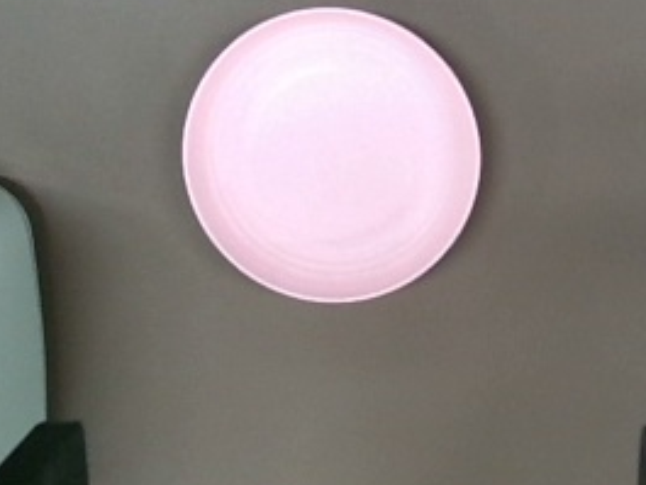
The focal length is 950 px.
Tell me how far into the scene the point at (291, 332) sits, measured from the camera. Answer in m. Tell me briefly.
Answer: About 0.698 m.
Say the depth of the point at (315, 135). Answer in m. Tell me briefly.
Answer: 0.650 m.
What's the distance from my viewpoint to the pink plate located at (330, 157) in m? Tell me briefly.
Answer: 0.653 m, roughly.
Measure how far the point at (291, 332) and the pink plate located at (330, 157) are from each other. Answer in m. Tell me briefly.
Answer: Straight line: 0.134 m.
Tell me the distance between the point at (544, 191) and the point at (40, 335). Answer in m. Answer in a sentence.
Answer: The distance is about 0.368 m.
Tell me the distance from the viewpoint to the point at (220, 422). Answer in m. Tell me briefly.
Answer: About 0.722 m.
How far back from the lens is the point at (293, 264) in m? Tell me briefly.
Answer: Maybe 0.672 m.
